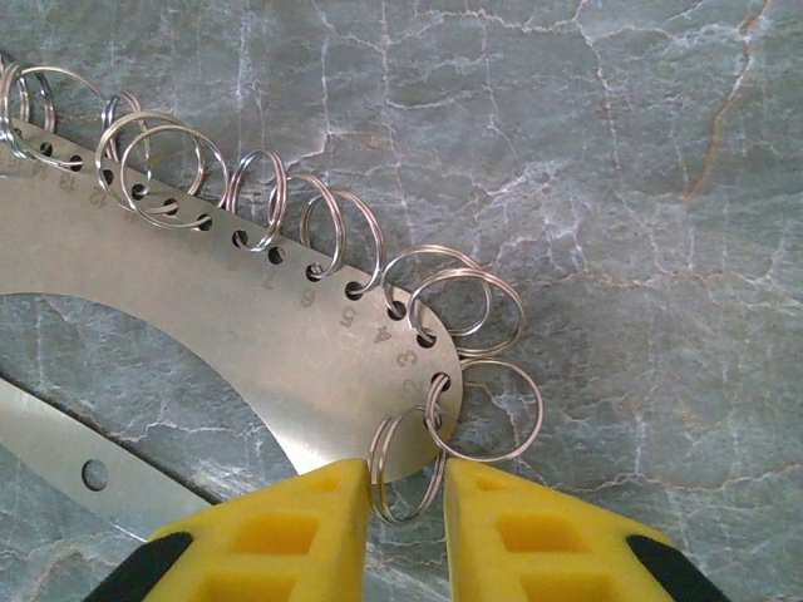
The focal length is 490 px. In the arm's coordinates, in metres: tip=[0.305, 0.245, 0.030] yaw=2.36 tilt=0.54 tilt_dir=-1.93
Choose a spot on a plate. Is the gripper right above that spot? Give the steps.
Plate: at (190, 315)
Going straight down, the gripper lands at: (421, 463)
Offset right in the image ≈ -0.056 m
Offset up in the image ≈ 0.031 m
Image right, in the arm's axes = (cos(yaw), sin(yaw)) = (cos(2.36), sin(2.36)) = (-0.710, 0.704)
Image up, in the arm's axes = (-sin(yaw), cos(yaw)) = (-0.704, -0.710)
Move = offset right × image right + offset up × image up = -0.056 × (-0.710, 0.704) + 0.031 × (-0.704, -0.710) = (0.018, -0.061) m
New position = tip + move = (0.305, 0.245) + (0.018, -0.061) = (0.323, 0.184) m
Distance to move = √(0.018² + (-0.061)²) = 0.064 m
Lined up (within 0.02 m)? 0.064 ≥ 0.02, so no
